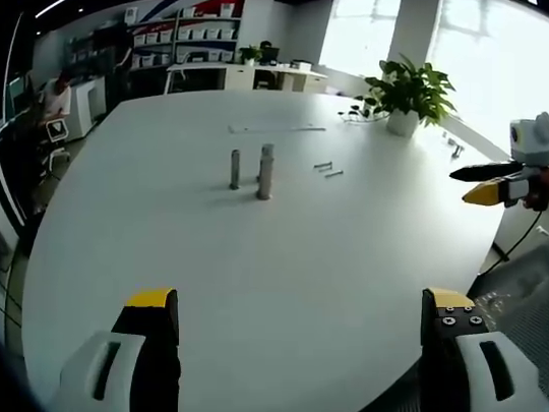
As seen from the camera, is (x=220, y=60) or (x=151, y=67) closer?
(x=151, y=67)

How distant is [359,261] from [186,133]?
0.480 m

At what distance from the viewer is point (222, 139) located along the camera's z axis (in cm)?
48.0

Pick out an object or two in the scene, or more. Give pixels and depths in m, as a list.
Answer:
- potted plant (408, 93): 0.648 m

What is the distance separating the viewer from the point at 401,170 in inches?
19.31

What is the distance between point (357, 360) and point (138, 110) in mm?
917

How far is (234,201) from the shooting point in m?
0.317

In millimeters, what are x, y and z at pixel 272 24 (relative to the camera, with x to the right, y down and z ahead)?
(-177, -4611, 4079)

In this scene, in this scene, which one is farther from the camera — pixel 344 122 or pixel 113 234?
pixel 344 122

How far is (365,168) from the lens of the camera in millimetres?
463

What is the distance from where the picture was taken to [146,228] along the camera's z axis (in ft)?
0.828

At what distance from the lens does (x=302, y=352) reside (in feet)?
0.540

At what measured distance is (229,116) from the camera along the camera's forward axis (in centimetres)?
62.2

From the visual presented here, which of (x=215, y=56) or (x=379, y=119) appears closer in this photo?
(x=379, y=119)

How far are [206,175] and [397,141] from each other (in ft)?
2.261

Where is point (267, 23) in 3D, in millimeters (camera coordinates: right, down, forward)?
(-308, -4598, 4028)

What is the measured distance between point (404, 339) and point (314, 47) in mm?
5064

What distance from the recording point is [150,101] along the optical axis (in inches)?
29.19
